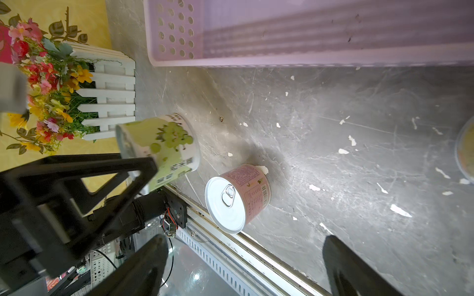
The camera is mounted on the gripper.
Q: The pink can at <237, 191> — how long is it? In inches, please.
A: 3.8 inches
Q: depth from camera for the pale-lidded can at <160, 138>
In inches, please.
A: 6.7 inches
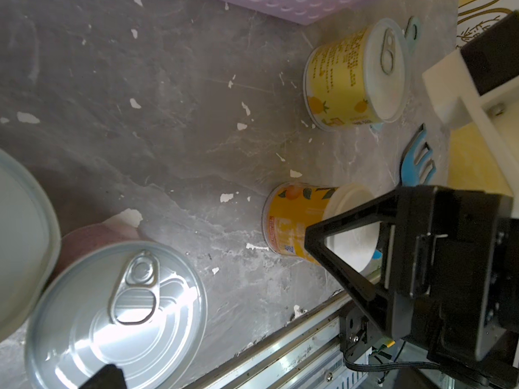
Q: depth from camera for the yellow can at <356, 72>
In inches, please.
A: 8.7 inches
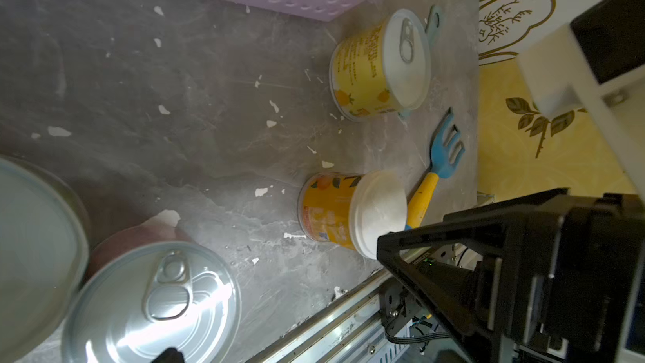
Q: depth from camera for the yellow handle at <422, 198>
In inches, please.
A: 14.0 inches
